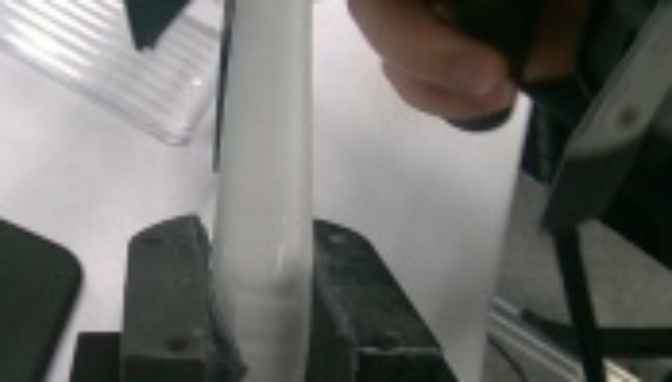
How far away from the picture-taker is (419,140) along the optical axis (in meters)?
0.452

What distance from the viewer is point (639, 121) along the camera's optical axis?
14.7 cm

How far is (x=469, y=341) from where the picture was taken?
370 millimetres

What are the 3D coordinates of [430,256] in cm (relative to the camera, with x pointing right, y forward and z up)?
(4.1, 39.4, -3.0)

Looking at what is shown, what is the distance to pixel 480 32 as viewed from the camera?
0.780 ft

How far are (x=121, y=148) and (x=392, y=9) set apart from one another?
141 millimetres

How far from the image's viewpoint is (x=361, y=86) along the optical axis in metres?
0.459

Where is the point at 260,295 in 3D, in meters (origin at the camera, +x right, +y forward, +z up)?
(-0.007, 0.082, -0.010)

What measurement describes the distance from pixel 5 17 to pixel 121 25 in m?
0.057

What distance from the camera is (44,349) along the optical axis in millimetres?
250

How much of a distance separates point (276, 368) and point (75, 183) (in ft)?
0.808

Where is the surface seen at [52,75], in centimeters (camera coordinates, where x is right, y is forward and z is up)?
(-11.9, 34.4, 5.0)

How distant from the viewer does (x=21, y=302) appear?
255 millimetres

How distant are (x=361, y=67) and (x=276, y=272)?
1.299ft

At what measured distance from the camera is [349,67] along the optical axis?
46.5cm

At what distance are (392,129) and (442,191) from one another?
41 millimetres

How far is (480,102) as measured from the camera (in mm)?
243
